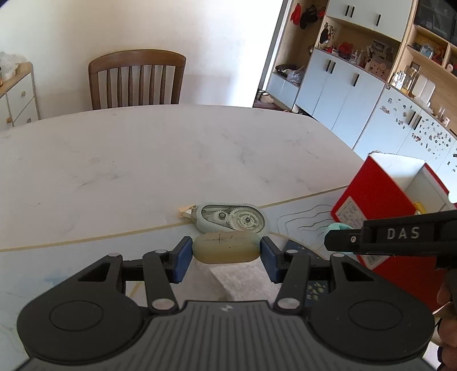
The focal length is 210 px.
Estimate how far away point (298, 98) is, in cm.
234.9
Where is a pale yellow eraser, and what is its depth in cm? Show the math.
Position in the image: (216, 247)
Edges: (224, 231), (227, 263)
Size in the image = √((227 − 224)² + (263 − 231)²) = 32 px
Actual size ≈ 2.1 cm
Distance = focal length × actual size / size in the image = 210 × 2.1 / 32 = 13.8 cm
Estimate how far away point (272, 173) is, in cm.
32.2
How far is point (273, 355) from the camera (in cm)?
3.9
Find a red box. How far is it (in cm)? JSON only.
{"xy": [388, 187], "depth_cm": 19.4}
